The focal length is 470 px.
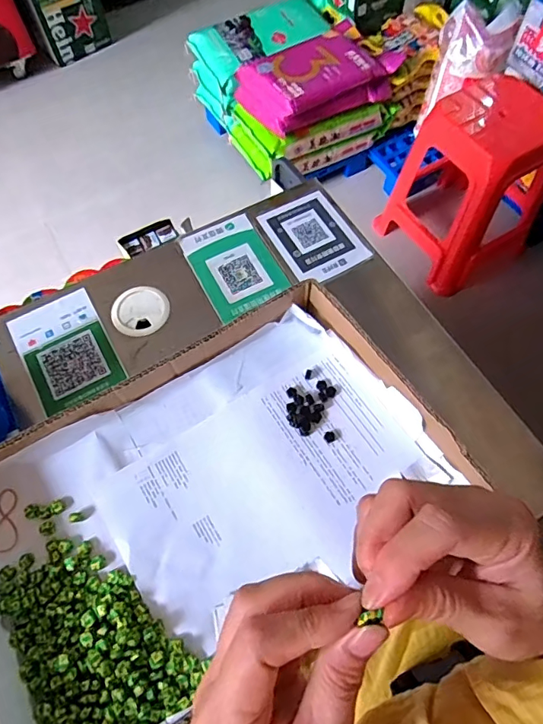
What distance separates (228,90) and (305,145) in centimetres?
32.5

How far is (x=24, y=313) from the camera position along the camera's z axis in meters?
0.575

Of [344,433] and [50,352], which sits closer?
[344,433]

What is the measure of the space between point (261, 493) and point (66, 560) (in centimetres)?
18.6

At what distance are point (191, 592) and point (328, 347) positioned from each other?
281mm

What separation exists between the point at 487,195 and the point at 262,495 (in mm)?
1211

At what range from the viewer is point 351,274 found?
59.1 centimetres

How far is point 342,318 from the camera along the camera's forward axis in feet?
1.613

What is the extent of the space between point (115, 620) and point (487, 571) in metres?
0.327

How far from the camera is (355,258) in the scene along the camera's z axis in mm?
599

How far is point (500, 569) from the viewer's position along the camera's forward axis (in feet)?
0.654

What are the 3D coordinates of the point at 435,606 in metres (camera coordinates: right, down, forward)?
(0.064, 0.096, 0.187)

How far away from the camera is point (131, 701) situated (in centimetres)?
37.8

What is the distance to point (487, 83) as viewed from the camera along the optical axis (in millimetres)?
1387

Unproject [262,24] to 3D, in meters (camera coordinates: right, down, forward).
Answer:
(-0.031, -1.200, 1.690)

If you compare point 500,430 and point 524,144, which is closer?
point 500,430

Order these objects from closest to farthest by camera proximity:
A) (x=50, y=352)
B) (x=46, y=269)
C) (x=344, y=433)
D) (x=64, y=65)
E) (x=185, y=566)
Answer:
(x=185, y=566) < (x=344, y=433) < (x=50, y=352) < (x=46, y=269) < (x=64, y=65)

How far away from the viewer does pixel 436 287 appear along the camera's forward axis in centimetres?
161.6

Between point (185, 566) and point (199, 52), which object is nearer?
point (185, 566)

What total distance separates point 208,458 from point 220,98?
157.9 centimetres

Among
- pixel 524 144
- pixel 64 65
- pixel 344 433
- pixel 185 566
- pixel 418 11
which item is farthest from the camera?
pixel 64 65

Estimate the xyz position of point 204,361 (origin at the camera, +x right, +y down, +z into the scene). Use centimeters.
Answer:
(-7.0, 0.0, 50.0)

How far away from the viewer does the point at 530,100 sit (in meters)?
1.347
